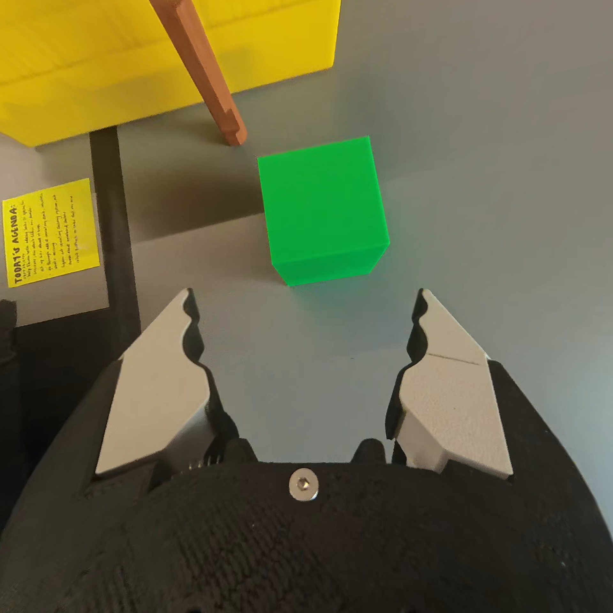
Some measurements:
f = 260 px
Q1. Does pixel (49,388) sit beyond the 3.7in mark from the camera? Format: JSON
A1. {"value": true}

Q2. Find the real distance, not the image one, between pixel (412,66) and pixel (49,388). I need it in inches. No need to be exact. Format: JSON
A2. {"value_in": 15}

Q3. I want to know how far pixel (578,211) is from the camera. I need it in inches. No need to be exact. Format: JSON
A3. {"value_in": 7}

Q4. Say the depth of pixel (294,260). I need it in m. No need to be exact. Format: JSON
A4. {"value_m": 0.13}

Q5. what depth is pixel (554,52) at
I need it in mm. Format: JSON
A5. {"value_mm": 196}

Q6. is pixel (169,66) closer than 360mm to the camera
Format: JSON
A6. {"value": true}

